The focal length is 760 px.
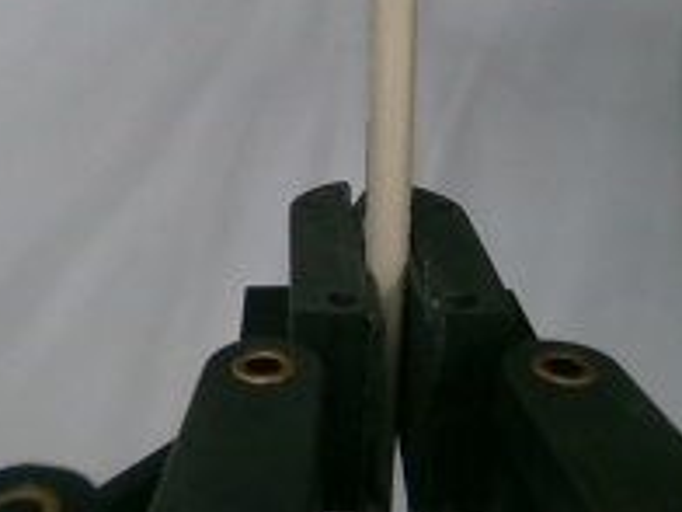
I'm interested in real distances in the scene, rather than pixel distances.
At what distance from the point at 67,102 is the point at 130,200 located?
0.057m

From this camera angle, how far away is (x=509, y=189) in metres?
0.267

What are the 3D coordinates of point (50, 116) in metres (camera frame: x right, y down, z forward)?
(-0.110, -0.053, 0.277)

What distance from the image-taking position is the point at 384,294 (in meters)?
0.092

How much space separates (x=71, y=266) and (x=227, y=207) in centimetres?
5.5

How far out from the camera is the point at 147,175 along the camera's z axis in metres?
0.262

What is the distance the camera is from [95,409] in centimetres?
21.2

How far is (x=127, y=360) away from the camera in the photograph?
8.70 inches

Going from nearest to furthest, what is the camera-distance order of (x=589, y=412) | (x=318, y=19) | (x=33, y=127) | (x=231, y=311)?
1. (x=589, y=412)
2. (x=231, y=311)
3. (x=33, y=127)
4. (x=318, y=19)

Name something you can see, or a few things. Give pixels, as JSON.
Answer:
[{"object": "thin cream hanger", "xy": [391, 50]}]

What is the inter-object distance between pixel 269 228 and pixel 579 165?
11.4 centimetres

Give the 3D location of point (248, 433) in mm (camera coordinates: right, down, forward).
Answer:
(-8, 15, 64)

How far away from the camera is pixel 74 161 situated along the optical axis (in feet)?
0.867

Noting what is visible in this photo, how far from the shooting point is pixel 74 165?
0.263 meters

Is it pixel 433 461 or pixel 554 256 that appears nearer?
pixel 433 461

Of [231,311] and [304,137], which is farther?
[304,137]

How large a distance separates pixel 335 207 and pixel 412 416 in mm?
33

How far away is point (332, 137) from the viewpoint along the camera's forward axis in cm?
27.7
